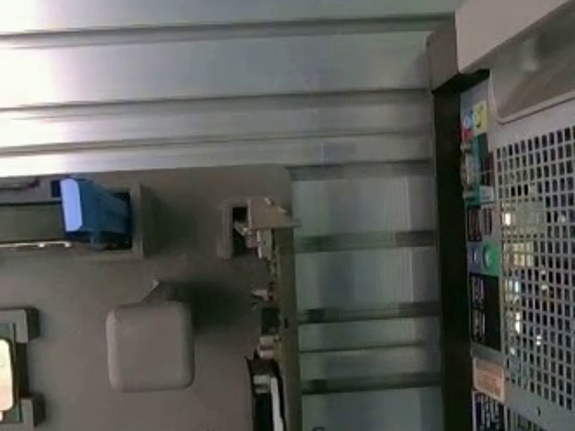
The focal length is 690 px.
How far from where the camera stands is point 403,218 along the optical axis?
1.268ft

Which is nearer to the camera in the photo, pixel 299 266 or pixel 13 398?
pixel 13 398

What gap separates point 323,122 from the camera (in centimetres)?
38.4

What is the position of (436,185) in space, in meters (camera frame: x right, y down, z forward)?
(0.079, -0.016, 0.372)

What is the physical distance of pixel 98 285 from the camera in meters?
0.360

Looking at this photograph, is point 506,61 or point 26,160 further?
point 26,160

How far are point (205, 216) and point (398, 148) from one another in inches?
4.45

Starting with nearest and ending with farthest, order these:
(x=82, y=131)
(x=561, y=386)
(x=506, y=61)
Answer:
1. (x=561, y=386)
2. (x=506, y=61)
3. (x=82, y=131)

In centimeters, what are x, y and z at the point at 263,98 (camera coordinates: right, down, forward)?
(-1.4, -6.4, 38.0)

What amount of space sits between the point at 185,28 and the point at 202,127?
5.5 centimetres

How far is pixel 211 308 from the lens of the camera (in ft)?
1.207

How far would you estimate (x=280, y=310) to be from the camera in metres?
0.295

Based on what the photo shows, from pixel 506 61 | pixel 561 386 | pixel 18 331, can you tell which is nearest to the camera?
pixel 561 386

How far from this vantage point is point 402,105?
38.8 cm

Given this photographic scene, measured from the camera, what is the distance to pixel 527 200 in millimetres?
307

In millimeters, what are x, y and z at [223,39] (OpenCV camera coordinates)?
(-36, -96, 379)

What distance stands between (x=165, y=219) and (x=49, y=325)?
8.5 cm

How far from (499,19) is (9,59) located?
24.9 cm

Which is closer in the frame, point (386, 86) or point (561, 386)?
point (561, 386)

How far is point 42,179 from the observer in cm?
21.7

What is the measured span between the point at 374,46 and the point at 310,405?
0.202m

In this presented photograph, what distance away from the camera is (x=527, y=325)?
308 millimetres

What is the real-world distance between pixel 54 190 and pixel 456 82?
0.716 ft
